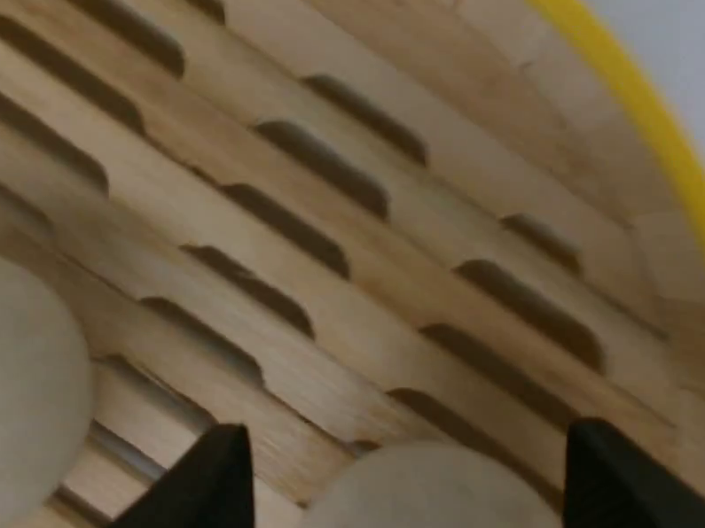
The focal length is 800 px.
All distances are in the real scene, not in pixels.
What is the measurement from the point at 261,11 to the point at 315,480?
0.09 m

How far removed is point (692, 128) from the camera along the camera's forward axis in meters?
0.19

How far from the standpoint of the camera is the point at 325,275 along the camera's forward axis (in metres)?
0.15

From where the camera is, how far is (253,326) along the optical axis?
0.502 feet

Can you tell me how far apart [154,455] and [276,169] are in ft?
0.19

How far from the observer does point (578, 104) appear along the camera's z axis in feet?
0.50

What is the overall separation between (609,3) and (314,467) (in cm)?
12.6

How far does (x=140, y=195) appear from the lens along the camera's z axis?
153 millimetres

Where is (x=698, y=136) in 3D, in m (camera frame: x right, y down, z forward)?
(0.081, -0.030, 0.189)

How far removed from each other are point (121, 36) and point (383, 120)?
0.05m

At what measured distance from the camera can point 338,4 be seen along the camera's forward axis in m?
0.15

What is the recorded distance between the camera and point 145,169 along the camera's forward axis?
0.503 feet

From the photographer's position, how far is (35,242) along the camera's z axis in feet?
0.50

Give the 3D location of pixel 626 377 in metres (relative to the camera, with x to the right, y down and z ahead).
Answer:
(0.053, 0.022, 0.155)

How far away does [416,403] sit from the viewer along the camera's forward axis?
15.4 centimetres

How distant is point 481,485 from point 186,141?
8.5 cm

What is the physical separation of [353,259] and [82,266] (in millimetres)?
51

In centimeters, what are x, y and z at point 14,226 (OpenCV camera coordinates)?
(-6.3, -0.7, 15.2)
